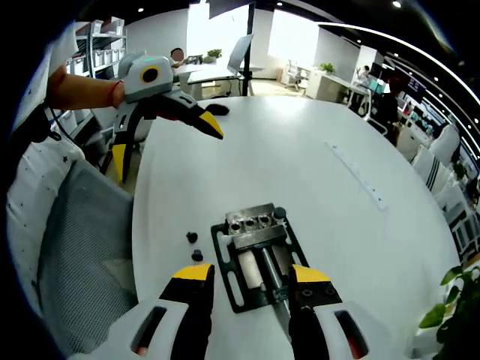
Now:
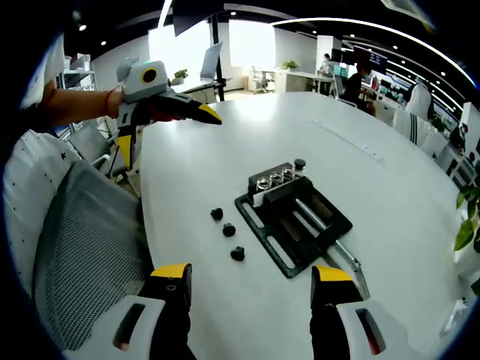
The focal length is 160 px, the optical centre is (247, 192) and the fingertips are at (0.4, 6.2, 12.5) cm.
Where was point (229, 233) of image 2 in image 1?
[196, 259]
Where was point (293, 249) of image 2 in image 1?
[245, 291]
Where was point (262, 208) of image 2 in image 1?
[230, 247]
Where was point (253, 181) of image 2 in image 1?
[229, 218]
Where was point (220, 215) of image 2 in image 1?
[194, 239]
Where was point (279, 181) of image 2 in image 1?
[252, 226]
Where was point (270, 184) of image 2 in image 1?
[241, 229]
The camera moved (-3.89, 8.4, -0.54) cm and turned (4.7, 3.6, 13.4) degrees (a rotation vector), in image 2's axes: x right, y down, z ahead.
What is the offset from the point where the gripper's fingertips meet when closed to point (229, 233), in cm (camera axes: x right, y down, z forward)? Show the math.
In image 1: (196, 259)
Lens distortion: too large to triangulate
Depth by eye ~ 22.1 cm
Right of the camera ~ -2.6 cm
Down from the camera ~ 5.8 cm
Offset = (right, down, depth) - fingertips = (-2.6, 5.8, 22.1) - (0.4, 6.2, 12.5) = (-3.0, -0.4, 9.6) cm
Between the fingers? no
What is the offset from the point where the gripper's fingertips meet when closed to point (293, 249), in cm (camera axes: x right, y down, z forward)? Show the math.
In image 1: (245, 291)
Lens distortion: too large to triangulate
Depth by eye ~ 19.4 cm
Right of the camera ~ 6.0 cm
Down from the camera ~ 7.4 cm
Offset = (right, down, depth) - fingertips = (6.0, 7.4, 19.4) - (0.4, 6.2, 12.5) = (5.6, 1.2, 6.9) cm
Between the fingers? no
